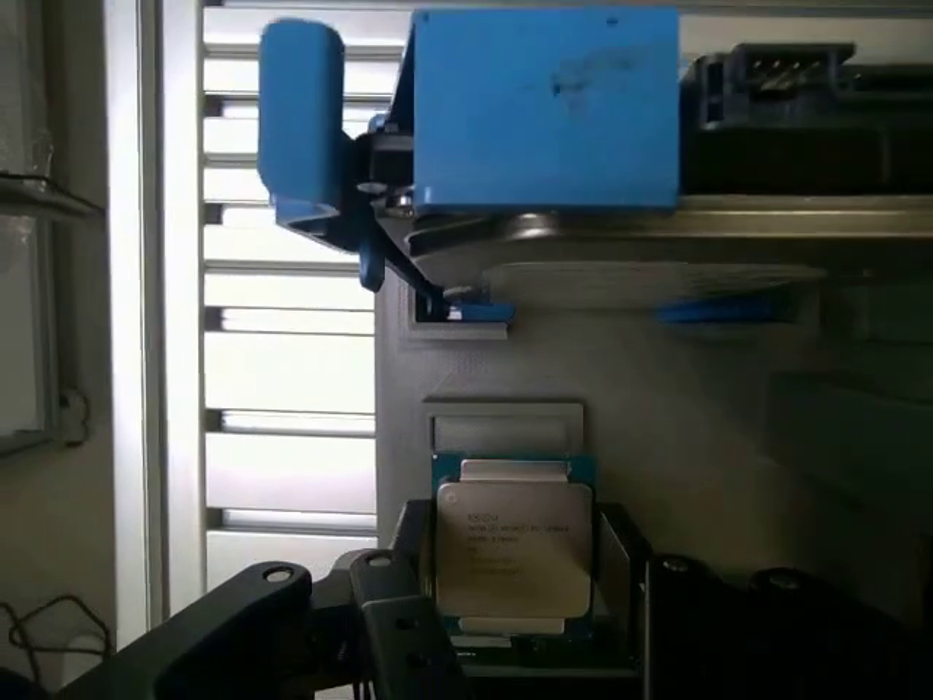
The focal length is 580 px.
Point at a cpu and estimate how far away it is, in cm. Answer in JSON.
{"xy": [513, 547], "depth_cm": 14.3}
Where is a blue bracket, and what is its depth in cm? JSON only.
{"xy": [541, 110], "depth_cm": 5.5}
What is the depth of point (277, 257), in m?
0.219
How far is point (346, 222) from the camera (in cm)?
6.8
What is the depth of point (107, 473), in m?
1.073
